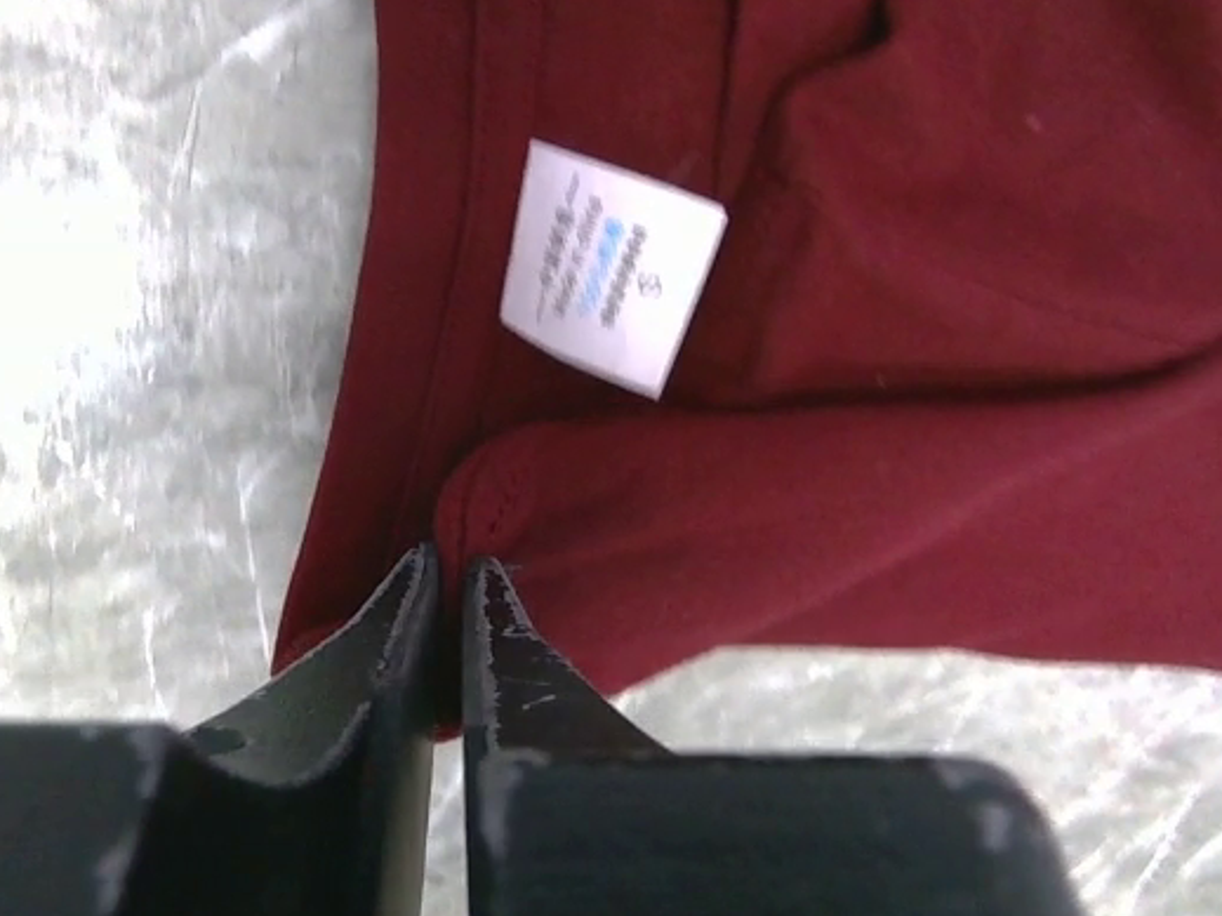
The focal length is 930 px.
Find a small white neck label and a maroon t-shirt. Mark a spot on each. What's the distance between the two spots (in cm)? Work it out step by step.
Small white neck label: at (613, 248), depth ≈ 14.1 cm
Maroon t-shirt: at (952, 413), depth ≈ 17.6 cm
Gap across the image ≈ 7.4 cm
Depth gap = 17.6 - 14.1 = 3.5 cm
Distance = sqrt(gap across the image^2 + depth gap^2) = sqrt(7.4^2 + 3.5^2) = 8.2 cm
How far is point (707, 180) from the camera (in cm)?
15.2
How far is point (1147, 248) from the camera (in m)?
0.17
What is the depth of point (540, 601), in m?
0.17
